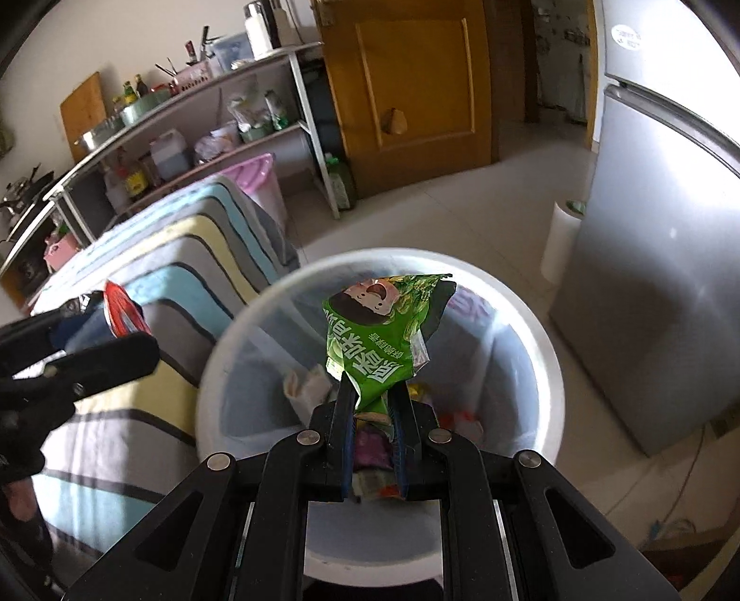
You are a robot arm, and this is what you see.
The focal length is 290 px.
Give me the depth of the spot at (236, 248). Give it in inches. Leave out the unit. 14.4
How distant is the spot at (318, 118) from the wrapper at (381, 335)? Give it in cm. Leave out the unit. 121.7
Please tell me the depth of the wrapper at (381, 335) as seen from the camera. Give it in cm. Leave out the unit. 10.7
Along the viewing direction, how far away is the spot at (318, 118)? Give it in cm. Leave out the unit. 102.8
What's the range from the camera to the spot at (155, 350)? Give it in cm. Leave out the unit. 8.9
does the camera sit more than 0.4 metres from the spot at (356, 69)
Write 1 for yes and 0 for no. 1
